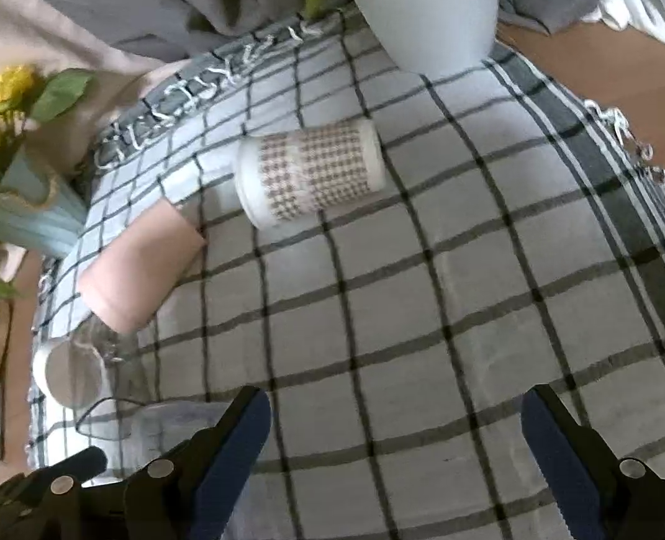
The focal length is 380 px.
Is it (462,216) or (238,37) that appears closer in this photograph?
(462,216)

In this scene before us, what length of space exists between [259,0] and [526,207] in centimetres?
38.9

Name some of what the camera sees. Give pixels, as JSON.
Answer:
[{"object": "sunflower vase", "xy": [16, 208]}]

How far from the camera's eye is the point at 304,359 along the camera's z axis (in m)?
0.24

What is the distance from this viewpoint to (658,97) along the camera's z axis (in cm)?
21.7

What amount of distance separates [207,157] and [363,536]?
0.37 meters

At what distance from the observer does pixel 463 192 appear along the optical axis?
24.5 centimetres

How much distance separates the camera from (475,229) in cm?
22.9

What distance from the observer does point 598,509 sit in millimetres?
51

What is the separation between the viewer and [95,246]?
0.43 metres

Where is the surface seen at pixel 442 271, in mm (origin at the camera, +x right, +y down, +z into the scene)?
(67, 1, 226)

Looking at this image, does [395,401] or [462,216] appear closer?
[395,401]

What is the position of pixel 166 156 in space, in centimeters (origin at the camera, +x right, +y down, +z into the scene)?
(-21.6, -14.5, 44.4)

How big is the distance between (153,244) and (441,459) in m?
0.26

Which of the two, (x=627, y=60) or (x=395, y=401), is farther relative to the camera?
(x=627, y=60)

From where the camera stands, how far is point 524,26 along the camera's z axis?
12.11 inches

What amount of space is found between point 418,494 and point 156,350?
0.24m

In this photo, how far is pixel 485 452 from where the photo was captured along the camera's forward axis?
0.17 m
